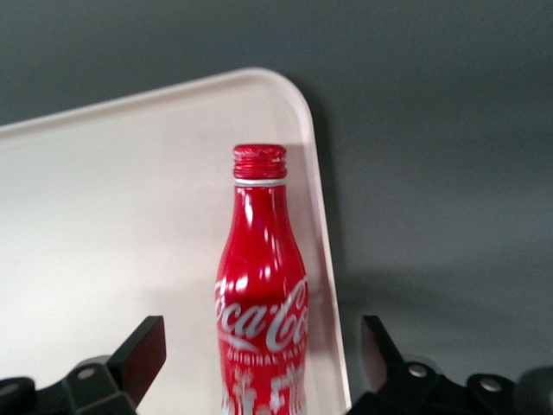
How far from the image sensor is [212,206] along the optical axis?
223 millimetres

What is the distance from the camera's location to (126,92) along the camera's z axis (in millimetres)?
226

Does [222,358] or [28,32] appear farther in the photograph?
[28,32]

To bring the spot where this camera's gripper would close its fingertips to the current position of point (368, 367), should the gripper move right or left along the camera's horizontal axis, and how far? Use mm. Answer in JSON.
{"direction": "right", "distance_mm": 43}

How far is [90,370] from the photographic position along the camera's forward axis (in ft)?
0.317

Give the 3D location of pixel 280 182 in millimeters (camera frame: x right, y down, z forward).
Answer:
(0, -13, 176)

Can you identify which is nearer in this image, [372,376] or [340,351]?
[372,376]

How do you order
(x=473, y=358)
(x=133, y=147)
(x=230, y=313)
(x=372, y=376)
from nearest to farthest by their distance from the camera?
(x=372, y=376), (x=230, y=313), (x=473, y=358), (x=133, y=147)

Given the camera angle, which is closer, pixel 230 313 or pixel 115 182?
pixel 230 313

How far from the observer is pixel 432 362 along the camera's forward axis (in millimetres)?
208

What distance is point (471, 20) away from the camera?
0.579 ft

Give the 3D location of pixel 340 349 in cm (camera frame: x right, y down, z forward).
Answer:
(3.9, 9.3, 21.7)

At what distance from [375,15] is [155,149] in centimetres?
16.0

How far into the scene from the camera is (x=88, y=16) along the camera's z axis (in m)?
0.224

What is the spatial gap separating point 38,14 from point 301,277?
0.257 m

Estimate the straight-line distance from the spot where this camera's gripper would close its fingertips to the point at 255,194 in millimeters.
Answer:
63

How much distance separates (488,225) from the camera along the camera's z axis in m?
0.188

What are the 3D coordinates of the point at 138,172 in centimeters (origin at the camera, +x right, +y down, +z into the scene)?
(-9.9, -2.5, 23.1)

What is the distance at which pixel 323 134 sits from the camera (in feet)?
0.667

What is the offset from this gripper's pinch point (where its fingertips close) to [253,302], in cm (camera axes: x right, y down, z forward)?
(-0.4, -0.6, 1.3)

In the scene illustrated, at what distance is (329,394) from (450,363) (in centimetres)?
8.0

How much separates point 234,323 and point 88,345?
0.165 meters

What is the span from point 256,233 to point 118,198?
4.88 inches

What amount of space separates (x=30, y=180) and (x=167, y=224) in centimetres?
11.8

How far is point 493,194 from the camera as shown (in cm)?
18.5

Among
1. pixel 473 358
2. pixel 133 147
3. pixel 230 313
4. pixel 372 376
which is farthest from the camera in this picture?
pixel 133 147

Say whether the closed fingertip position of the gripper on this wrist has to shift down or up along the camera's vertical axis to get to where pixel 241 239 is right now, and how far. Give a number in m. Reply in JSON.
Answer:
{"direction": "up", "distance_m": 0.037}
